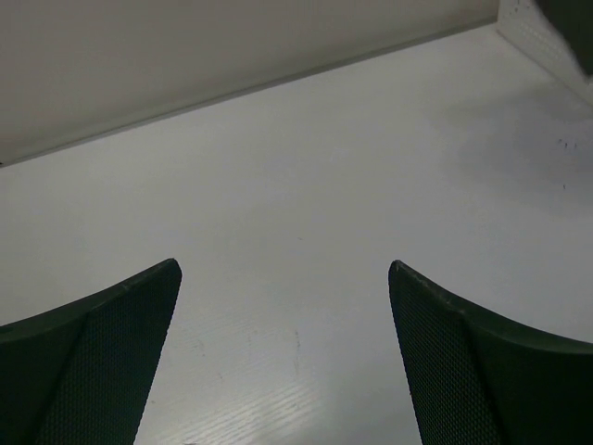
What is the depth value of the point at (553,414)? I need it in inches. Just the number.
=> 2.3
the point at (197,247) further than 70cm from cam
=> no
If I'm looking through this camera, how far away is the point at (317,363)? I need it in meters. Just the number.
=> 0.395
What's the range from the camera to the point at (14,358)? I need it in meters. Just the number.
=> 0.063
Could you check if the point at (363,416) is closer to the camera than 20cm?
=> no
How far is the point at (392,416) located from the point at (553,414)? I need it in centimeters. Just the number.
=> 35.7
